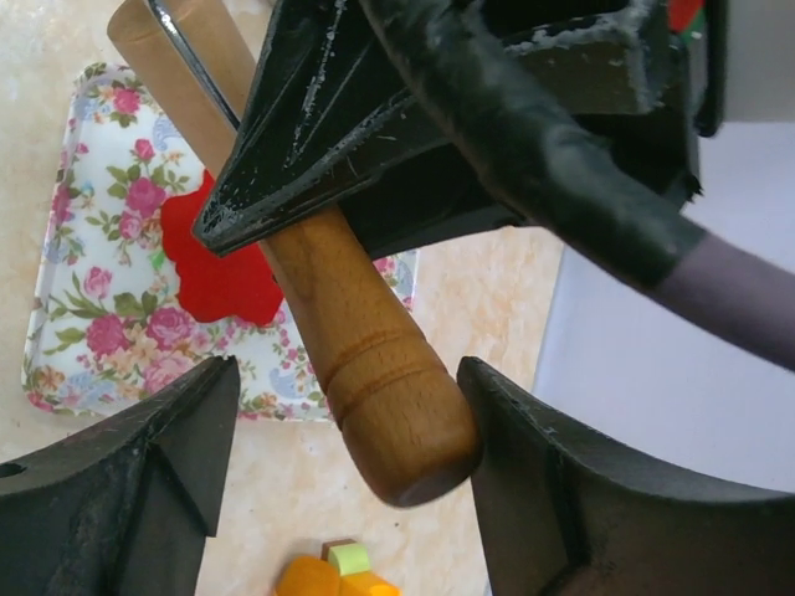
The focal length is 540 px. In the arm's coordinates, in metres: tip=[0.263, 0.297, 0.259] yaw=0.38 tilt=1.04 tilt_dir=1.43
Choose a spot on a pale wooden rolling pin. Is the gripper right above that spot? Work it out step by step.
Pale wooden rolling pin: pixel (395, 400)
Where the gripper would land: (92, 325)
Gap right in the picture: about -0.016 m (as if seen from straight overhead; perspective puts the point's pixel right of the landing spot)
Gap up in the picture: about 0.001 m
Picture right, in the arm's axes = (cos(yaw), sin(yaw)) = (cos(0.38), sin(0.38)) = (0.929, 0.371)
Picture up, in the arm's axes = (-sin(yaw), cos(yaw)) = (-0.371, 0.929)
Move = gap right * picture right + gap up * picture up = -0.016 * (0.929, 0.371) + 0.001 * (-0.371, 0.929) = (-0.015, -0.005) m
Target = tip + move = (0.263, 0.297) + (-0.015, -0.005) = (0.248, 0.292) m
Length of the move = sqrt((-0.015)^2 + (-0.005)^2) = 0.016 m
Lined up (within 0.02 m)? 0.016 < 0.02, so yes
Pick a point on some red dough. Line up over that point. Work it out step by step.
Red dough: pixel (227, 288)
Where the gripper would land: (92, 325)
Gap right in the picture: about 0.090 m
Gap up in the picture: about 0.023 m
Picture right, in the arm's axes = (cos(yaw), sin(yaw)) = (cos(0.38), sin(0.38)) = (0.929, 0.371)
Picture up, in the arm's axes = (-sin(yaw), cos(yaw)) = (-0.371, 0.929)
Move = gap right * picture right + gap up * picture up = 0.090 * (0.929, 0.371) + 0.023 * (-0.371, 0.929) = (0.075, 0.055) m
Target = tip + move = (0.263, 0.297) + (0.075, 0.055) = (0.338, 0.352) m
Length of the move = sqrt(0.075^2 + 0.055^2) = 0.093 m
Lined up before the move (within 0.02 m)? 0.093 >= 0.02, so no
